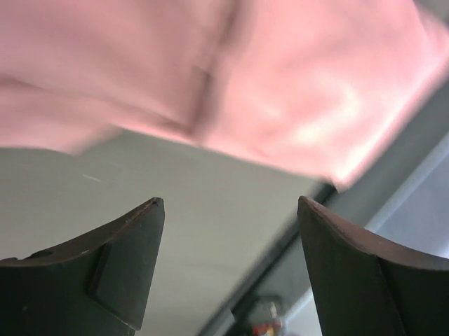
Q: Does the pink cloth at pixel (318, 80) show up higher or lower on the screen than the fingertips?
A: Higher
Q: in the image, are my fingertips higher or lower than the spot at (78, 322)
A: Higher
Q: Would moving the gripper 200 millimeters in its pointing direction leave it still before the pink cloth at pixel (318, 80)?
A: No
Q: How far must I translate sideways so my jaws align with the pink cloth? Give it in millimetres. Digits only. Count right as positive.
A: 67
